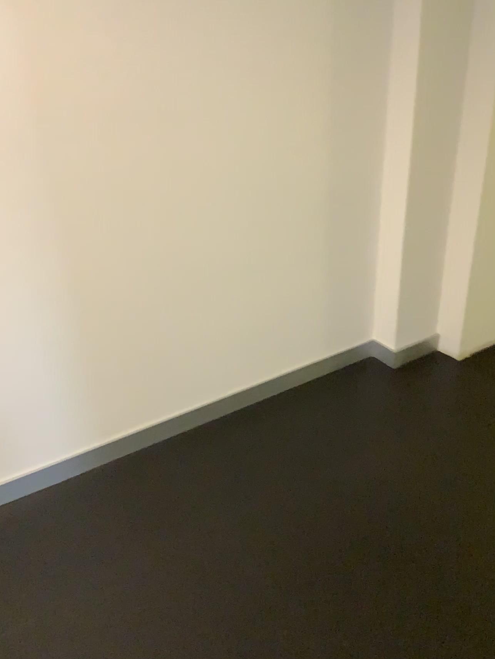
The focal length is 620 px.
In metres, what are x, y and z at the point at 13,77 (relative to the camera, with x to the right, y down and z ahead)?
(-0.58, -0.63, 1.55)

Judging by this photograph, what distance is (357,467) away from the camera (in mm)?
2075

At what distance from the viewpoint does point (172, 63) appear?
5.68ft

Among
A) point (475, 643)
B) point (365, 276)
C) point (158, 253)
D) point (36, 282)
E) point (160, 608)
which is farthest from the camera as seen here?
point (365, 276)

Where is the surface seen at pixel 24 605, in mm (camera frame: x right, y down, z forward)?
(-593, 736, 1666)

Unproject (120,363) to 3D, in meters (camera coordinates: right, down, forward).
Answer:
(-0.42, 0.11, 2.04)

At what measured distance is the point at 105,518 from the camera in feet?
6.30

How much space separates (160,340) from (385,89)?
1161 millimetres

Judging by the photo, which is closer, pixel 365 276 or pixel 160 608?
pixel 160 608

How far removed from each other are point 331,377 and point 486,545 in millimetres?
943

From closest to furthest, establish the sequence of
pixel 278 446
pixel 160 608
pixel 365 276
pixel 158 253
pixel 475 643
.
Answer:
1. pixel 475 643
2. pixel 160 608
3. pixel 158 253
4. pixel 278 446
5. pixel 365 276

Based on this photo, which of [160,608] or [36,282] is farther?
[36,282]

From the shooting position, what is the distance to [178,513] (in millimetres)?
1930

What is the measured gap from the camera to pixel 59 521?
1.92m

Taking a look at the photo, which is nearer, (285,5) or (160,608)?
(160,608)

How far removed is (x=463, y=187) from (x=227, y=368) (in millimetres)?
1132

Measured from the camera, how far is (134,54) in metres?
1.67

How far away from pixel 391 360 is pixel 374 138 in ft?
3.01

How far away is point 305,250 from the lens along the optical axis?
2.27 m

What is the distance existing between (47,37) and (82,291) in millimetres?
693

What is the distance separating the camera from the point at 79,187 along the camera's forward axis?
1740 millimetres

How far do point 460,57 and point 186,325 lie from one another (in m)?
1.34

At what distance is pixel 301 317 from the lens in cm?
240
